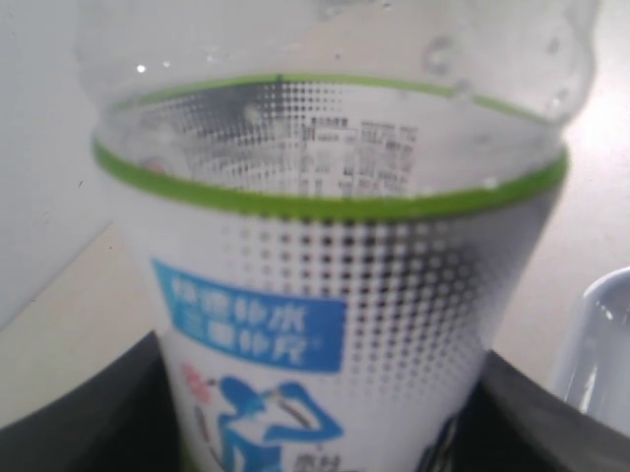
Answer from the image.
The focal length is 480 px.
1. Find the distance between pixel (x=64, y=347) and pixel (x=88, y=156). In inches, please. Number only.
5.7
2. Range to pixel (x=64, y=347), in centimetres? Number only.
30.2
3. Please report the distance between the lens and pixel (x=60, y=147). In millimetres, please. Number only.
350
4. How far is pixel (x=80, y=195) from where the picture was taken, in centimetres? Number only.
37.1
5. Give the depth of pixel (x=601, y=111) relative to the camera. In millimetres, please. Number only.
306
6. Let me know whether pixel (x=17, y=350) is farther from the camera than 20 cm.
Yes.
